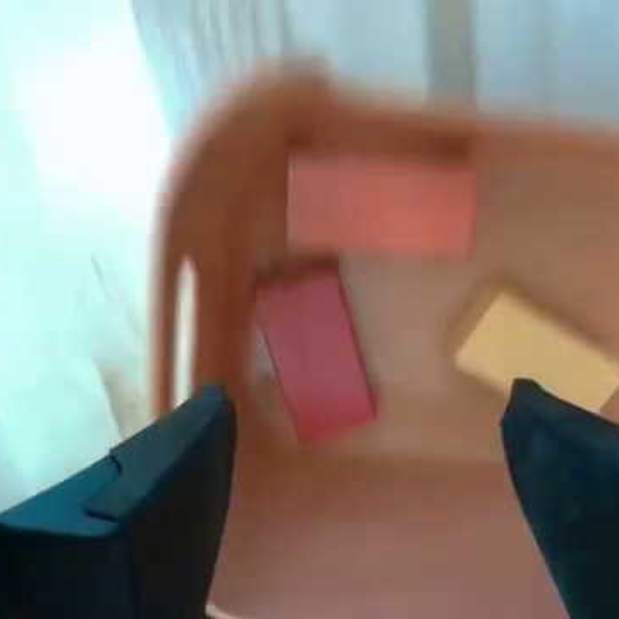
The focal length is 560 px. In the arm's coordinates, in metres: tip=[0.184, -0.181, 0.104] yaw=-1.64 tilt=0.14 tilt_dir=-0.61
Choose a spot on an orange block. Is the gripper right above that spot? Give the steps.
Orange block: at (370, 205)
Where the gripper would land: (327, 311)
Error right in the image ≈ 0.013 m
Error up in the image ≈ 0.037 m
Image right, in the arm's axes = (cos(yaw), sin(yaw)) = (cos(-1.64), sin(-1.64)) = (-0.069, -0.998)
Image up, in the arm's axes = (-sin(yaw), cos(yaw)) = (0.998, -0.069)
Move = error right * image right + error up * image up = 0.013 * (-0.069, -0.998) + 0.037 * (0.998, -0.069) = (0.036, -0.016) m
Target = tip + move = (0.184, -0.181) + (0.036, -0.016) = (0.220, -0.197) m
Distance to move = sqrt(0.036^2 + (-0.016)^2) = 0.039 m
Lined up (within 0.02 m)? 0.039 >= 0.02, so no
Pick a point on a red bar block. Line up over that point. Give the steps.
Red bar block: at (305, 320)
Where the gripper would land: (327, 311)
Error right in the image ≈ -0.008 m
Error up in the image ≈ -0.004 m
Image right, in the arm's axes = (cos(yaw), sin(yaw)) = (cos(-1.64), sin(-1.64)) = (-0.069, -0.998)
Image up, in the arm's axes = (-sin(yaw), cos(yaw)) = (0.998, -0.069)
Move = error right * image right + error up * image up = -0.008 * (-0.069, -0.998) + (-0.004) * (0.998, -0.069) = (-0.003, 0.008) m
Target = tip + move = (0.184, -0.181) + (-0.003, 0.008) = (0.181, -0.173) m
Distance to move = sqrt((-0.003)^2 + 0.008^2) = 0.009 m
Lined up already (within 0.02 m)? 0.009 < 0.02, so yes
